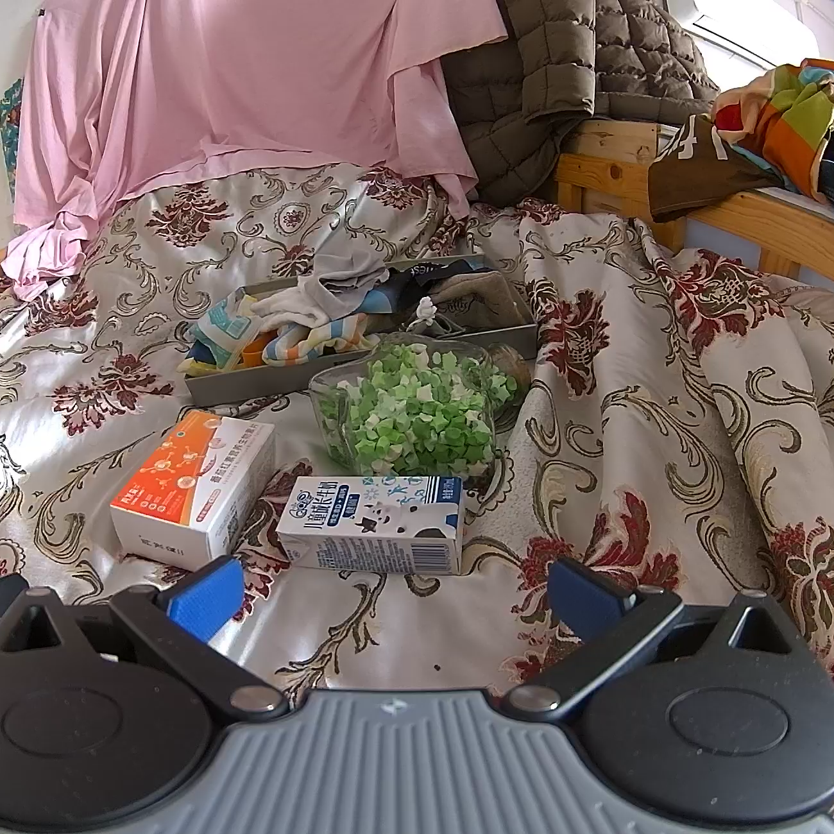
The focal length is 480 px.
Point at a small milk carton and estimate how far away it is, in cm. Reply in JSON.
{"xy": [378, 523], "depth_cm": 28.3}
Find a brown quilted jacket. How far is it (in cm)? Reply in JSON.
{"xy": [551, 65], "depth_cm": 55.3}
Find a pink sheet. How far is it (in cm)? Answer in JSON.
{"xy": [237, 97], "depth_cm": 85.2}
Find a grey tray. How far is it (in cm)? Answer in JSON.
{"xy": [237, 385], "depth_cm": 45.3}
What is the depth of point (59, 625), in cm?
6.3
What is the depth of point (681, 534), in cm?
24.8
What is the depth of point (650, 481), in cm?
26.3
